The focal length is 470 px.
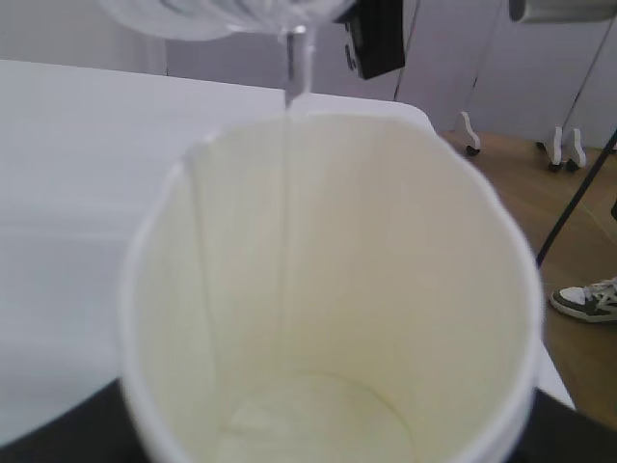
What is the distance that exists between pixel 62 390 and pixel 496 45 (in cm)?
186.0

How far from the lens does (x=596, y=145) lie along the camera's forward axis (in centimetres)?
211.5

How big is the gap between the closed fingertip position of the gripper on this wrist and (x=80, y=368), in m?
0.147

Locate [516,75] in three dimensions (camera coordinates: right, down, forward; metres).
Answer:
(0.796, -0.536, 1.833)

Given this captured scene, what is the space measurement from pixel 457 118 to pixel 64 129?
1.752m

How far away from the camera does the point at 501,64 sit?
1.792 metres

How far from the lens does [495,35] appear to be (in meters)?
1.713

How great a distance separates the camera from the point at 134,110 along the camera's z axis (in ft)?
1.412

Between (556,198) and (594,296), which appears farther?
(556,198)

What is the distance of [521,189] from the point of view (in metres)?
1.862

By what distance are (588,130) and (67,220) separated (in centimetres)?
225.6

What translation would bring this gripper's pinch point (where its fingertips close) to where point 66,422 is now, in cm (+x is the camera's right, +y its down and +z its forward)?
(-3.8, -0.1, -5.0)

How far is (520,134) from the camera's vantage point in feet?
6.609

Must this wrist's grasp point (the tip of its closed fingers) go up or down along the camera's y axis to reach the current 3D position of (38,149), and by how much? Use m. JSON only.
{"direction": "up", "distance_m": 0.082}

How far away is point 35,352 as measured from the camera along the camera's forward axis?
0.722 ft

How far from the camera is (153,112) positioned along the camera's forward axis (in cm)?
43.1

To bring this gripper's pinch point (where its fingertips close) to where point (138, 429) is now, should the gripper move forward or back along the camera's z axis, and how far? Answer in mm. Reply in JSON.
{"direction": "back", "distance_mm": 52}

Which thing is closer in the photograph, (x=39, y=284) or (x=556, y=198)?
(x=39, y=284)

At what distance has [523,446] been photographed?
6.3 cm

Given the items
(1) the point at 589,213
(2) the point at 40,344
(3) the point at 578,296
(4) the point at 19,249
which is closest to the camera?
(2) the point at 40,344

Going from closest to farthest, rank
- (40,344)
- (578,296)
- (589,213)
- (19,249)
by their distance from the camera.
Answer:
(40,344), (19,249), (578,296), (589,213)

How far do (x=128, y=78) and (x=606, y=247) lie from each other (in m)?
1.675

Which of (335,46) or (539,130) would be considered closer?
(335,46)

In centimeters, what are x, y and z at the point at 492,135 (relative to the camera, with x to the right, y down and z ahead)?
(77.8, -34.0, 202.1)

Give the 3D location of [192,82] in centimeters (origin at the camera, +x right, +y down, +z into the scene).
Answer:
(-12.1, -13.9, 49.6)

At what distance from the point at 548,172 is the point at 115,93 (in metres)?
1.947

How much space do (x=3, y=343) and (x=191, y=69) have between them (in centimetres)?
142.8
